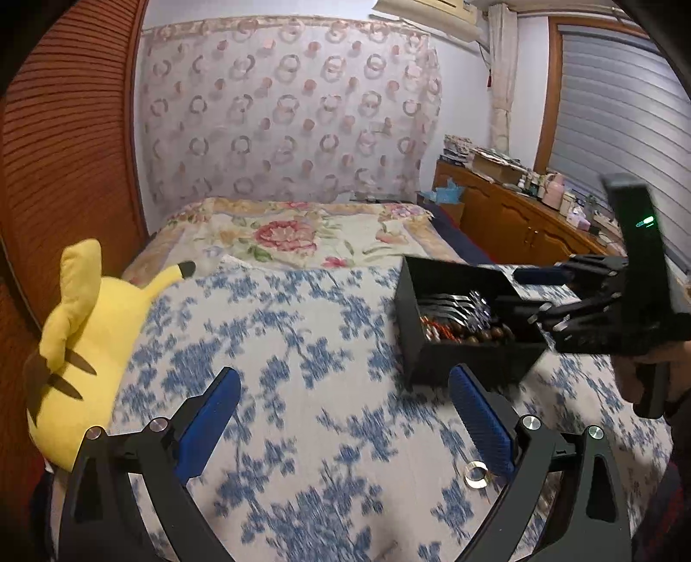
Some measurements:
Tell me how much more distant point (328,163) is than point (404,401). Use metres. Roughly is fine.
Approx. 1.6 meters.
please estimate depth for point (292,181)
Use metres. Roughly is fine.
Approx. 1.9 meters.
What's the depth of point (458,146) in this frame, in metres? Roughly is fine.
Approx. 1.8 meters.
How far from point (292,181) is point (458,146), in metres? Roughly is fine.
Approx. 1.4 meters.
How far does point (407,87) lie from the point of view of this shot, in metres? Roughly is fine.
Approx. 1.6 meters.
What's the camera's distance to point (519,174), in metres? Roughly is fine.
Approx. 1.4 meters.
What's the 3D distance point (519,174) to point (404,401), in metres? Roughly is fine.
Approx. 1.9 meters.
